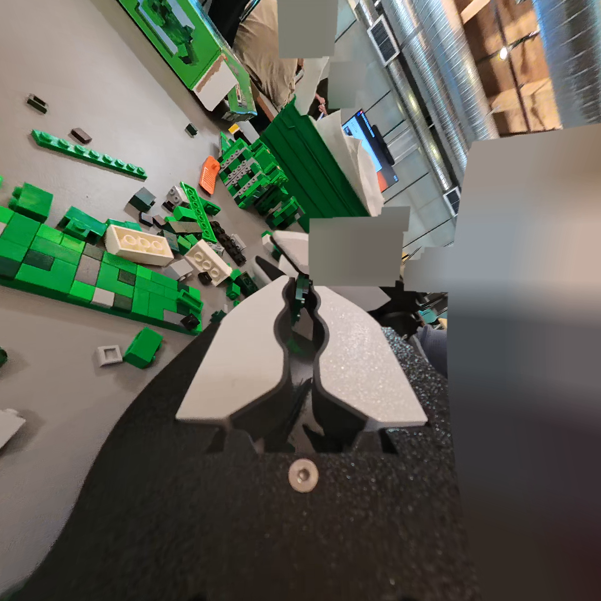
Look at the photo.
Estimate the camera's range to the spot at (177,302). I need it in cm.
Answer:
approx. 15.0 centimeters
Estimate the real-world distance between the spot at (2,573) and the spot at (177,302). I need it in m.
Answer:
approx. 0.109 meters
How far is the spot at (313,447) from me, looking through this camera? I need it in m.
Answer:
approx. 0.176 meters
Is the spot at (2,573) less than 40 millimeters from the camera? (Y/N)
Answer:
N
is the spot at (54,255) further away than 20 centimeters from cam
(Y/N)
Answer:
N
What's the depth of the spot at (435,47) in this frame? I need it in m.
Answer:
approx. 3.547 meters
